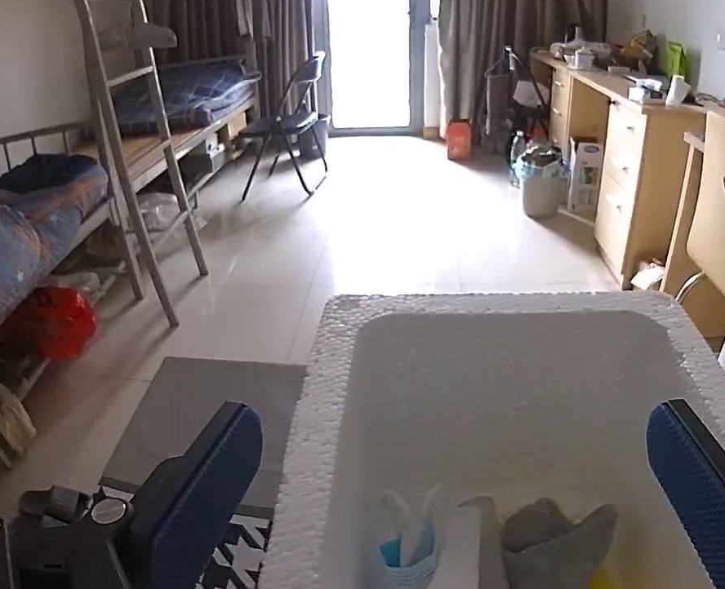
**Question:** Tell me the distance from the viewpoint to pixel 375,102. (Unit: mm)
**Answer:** 3199

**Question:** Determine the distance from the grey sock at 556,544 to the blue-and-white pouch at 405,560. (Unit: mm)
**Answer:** 81

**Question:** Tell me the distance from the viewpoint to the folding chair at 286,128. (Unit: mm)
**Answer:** 2493

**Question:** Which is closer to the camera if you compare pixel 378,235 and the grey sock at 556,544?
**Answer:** grey sock at 556,544

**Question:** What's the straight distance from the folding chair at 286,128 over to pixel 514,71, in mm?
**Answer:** 1264

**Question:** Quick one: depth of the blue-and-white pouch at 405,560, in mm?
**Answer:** 160

